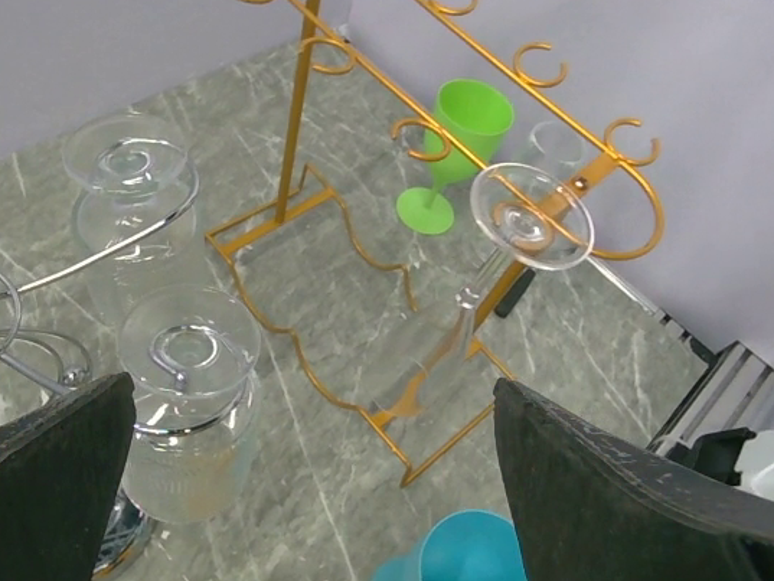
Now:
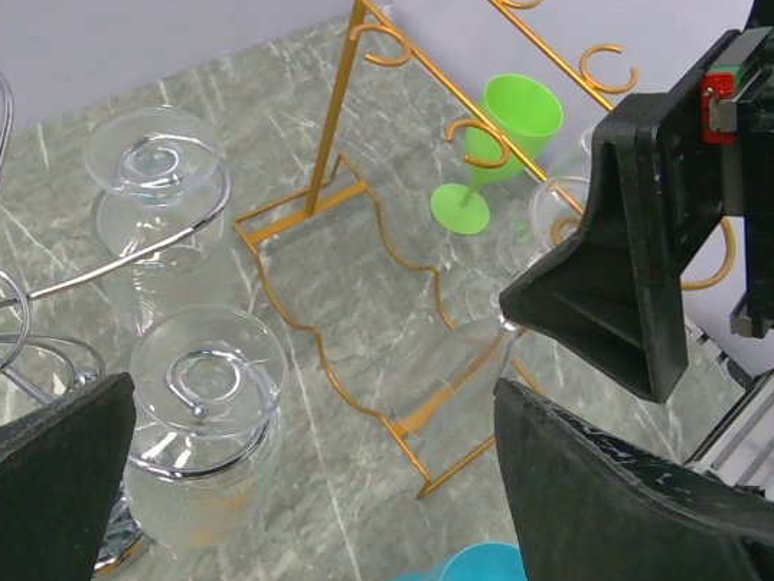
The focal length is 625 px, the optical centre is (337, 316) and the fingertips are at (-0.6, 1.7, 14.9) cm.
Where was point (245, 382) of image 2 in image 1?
[222, 351]
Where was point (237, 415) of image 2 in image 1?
[216, 380]
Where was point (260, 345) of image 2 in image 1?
[232, 313]
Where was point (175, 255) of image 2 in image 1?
[151, 253]
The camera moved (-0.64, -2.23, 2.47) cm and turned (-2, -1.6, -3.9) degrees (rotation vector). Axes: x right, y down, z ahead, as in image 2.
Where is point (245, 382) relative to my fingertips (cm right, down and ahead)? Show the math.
Match in image 1: (222, 351)
Lens distortion: small
With the camera's turn undone = (222, 351) rotated by (2, 1.6, 3.9) degrees = (239, 322)
Parallax in y = 322 − 382 = -60 px
Pixels from centre = 322 − 316 = 6 px
Depth = (focal length × move down − pixels from centre × move ahead) ÷ parallax = (625 × (-2.23) − 6 × 2.47) ÷ (-60) = (-1393.75 − 14.82) ÷ (-60) = -1408.57 ÷ (-60) = 23.5 cm
Right of the camera = (x − centre x) × depth ÷ focal length = (245 − 337) × 23.5 ÷ 625 = -3.5 cm
Down from the camera = (y − centre y) × depth ÷ focal length = (382 − 316) × 23.5 ÷ 625 = 2.5 cm
Offset = (right, down, depth) − fingertips = (-3.5, 2.5, 23.5) − (-0.6, 1.7, 14.9) = (-2.9, 0.8, 8.6) cm
Between the fingers? no
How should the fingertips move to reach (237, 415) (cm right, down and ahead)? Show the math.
Match in image 1: (216, 380)
Lens distortion: small
With the camera's turn undone = (216, 380) rotated by (2, 1.6, 3.9) degrees = (231, 350)
Parallax in y = 350 − 415 = -65 px
Pixels from centre = 350 − 316 = 34 px
Depth = (focal length × move down − pixels from centre × move ahead) ÷ parallax = (625 × (-2.23) − 34 × 2.47) ÷ (-65) = (-1393.75 − 83.98) ÷ (-65) = -1477.73 ÷ (-65) = 22.7 cm
Right of the camera = (x − centre x) × depth ÷ focal length = (237 − 337) × 22.7 ÷ 625 = -3.6 cm
Down from the camera = (y − centre y) × depth ÷ focal length = (415 − 316) × 22.7 ÷ 625 = 3.6 cm
Offset = (right, down, depth) − fingertips = (-3.6, 3.6, 22.7) − (-0.6, 1.7, 14.9) = (-3.0, 1.9, 7.8) cm
Between the fingers? no
